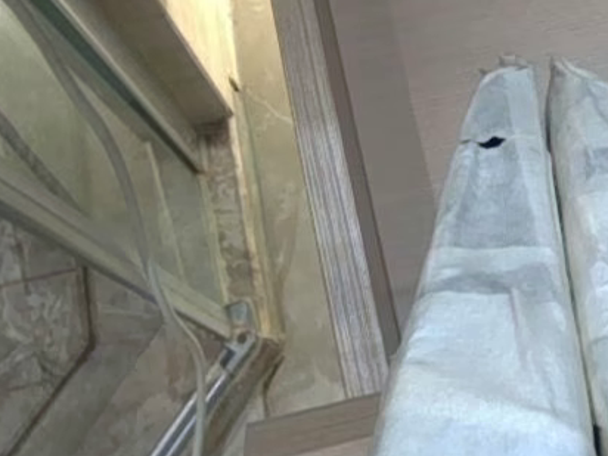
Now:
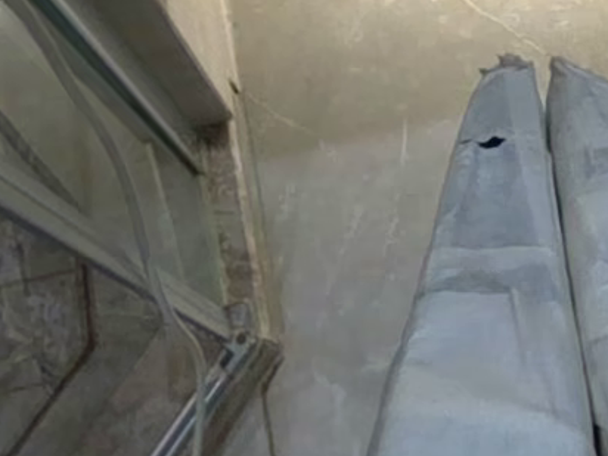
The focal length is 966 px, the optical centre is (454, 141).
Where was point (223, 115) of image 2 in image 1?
[224, 113]
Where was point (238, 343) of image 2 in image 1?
[239, 342]
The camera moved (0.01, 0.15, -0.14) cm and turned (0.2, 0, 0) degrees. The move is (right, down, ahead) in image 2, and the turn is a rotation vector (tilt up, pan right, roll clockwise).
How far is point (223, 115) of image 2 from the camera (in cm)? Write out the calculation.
Same point in image 1: (224, 113)
Lens distortion: small
Corrected for the turn = (224, 113) rotated by (-0.2, 0, 0) degrees = (224, 116)
Shift in x = 224 − 223 = 1 px, too small to triangulate
Depth ≈ 75.4 cm
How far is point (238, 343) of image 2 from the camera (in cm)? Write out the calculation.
Same point in image 1: (239, 342)
Lens distortion: small
Corrected for the turn = (239, 342) rotated by (-0.2, 0, 0) degrees = (239, 346)
Shift in y = 346 − 343 = 3 px, too small to triangulate
Depth ≈ 69.6 cm
